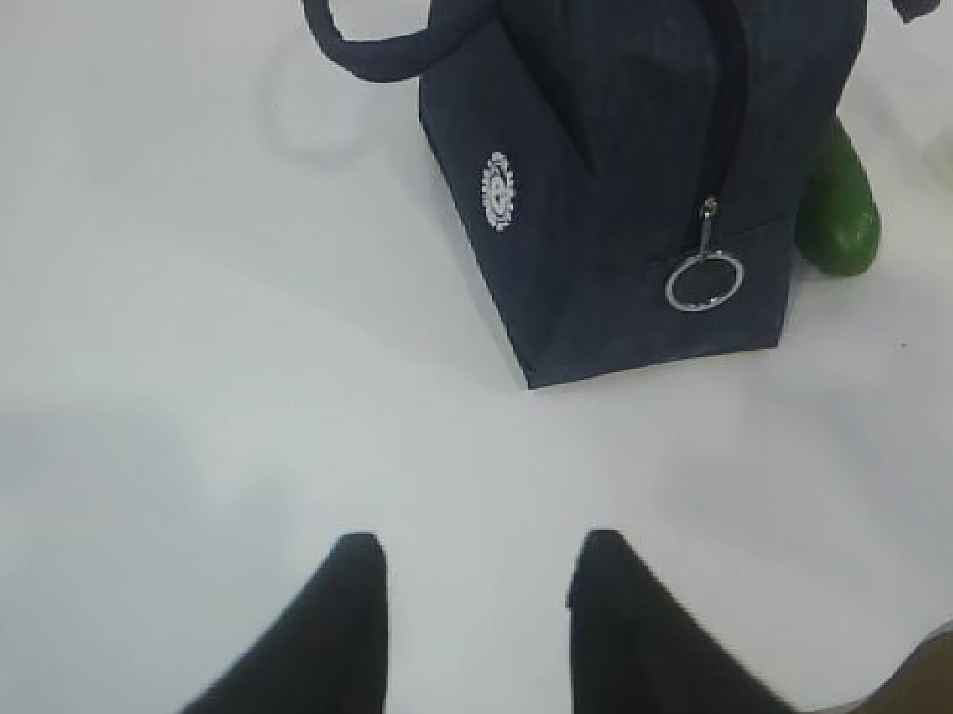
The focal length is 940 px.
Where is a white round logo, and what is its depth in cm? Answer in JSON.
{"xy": [498, 190], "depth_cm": 43.3}
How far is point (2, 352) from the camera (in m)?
0.479
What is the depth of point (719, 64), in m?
0.325
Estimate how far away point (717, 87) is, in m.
0.327
